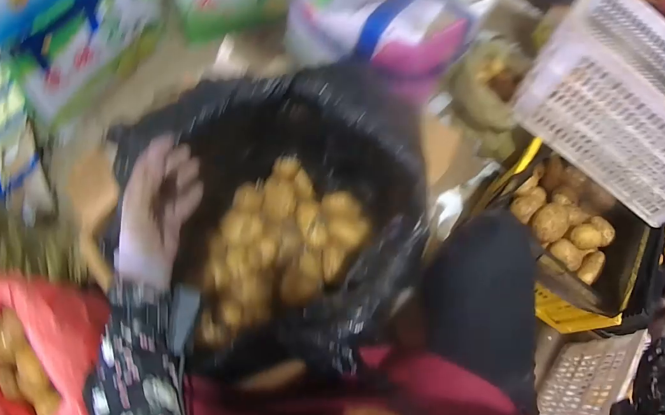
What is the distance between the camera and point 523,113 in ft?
2.442

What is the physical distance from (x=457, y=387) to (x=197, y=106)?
542mm

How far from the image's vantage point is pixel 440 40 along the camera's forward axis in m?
0.679

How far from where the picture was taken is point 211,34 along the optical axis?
100.3cm

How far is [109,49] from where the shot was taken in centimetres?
79.1

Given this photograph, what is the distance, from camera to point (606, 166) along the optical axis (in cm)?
67.3

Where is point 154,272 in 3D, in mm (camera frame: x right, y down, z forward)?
(-183, 68, 367)

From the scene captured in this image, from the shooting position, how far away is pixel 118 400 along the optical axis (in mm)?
307

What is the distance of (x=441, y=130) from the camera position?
0.611m

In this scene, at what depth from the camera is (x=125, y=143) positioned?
532 millimetres

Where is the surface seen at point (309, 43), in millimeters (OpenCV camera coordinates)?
(-65, -386, 880)

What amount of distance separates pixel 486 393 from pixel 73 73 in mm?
1014

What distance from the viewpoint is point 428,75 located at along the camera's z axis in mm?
790

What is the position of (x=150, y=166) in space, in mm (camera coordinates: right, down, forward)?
(-194, -37, 380)
